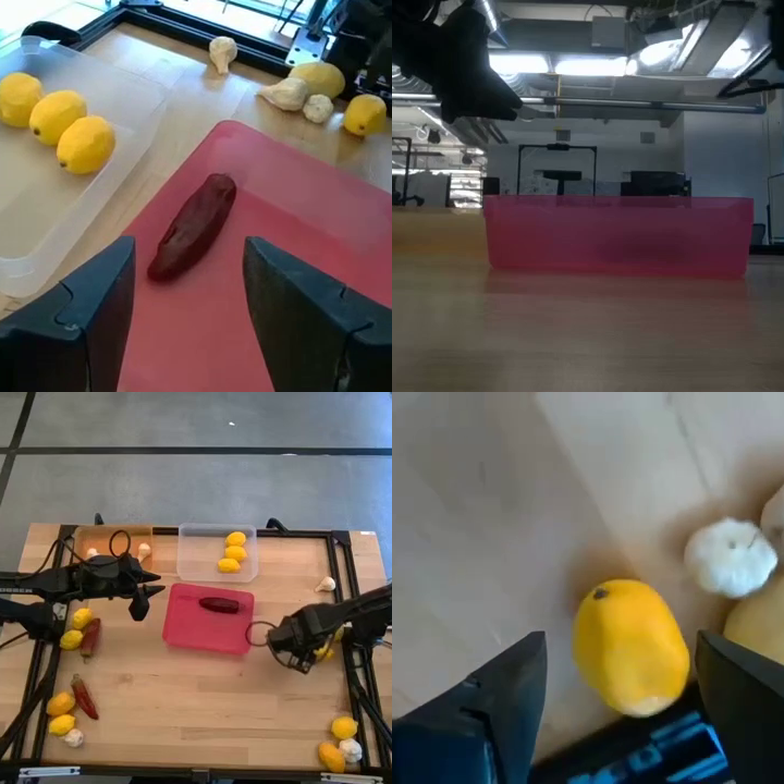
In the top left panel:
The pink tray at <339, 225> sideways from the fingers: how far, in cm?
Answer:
17.2 centimeters to the right
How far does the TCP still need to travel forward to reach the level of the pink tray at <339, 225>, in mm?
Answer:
244 millimeters
